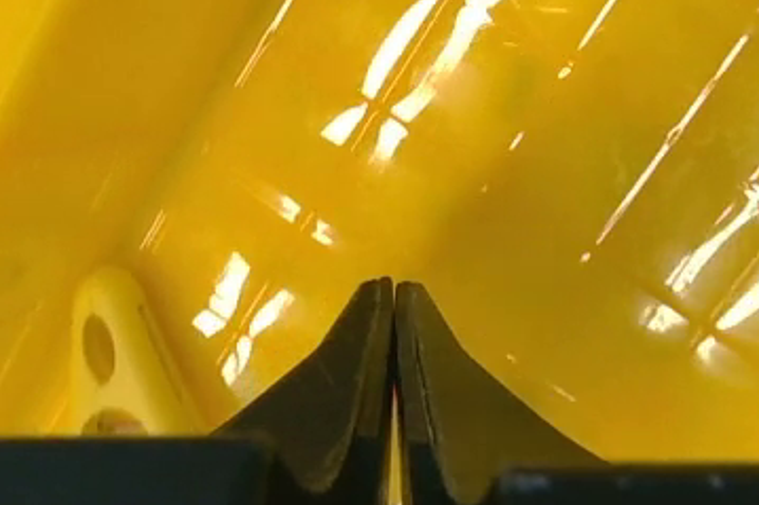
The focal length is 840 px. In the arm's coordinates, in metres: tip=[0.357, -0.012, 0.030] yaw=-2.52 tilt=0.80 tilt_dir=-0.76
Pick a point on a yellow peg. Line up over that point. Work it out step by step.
Yellow peg: at (110, 341)
Going straight down, the gripper lands at: (414, 281)
Offset right in the image ≈ -0.061 m
Offset up in the image ≈ -0.013 m
Image right, in the arm's axes = (cos(yaw), sin(yaw)) = (cos(-2.52), sin(-2.52)) = (-0.813, -0.582)
Image up, in the arm's axes = (-sin(yaw), cos(yaw)) = (0.582, -0.813)
Move = offset right × image right + offset up × image up = -0.061 × (-0.813, -0.582) + (-0.013) × (0.582, -0.813) = (0.042, 0.046) m
New position = tip + move = (0.357, -0.012) + (0.042, 0.046) = (0.399, 0.034) m
Distance to move = √(0.042² + 0.046²) = 0.062 m
Lined up already (within 0.02 m)? 0.062 ≥ 0.02, so no
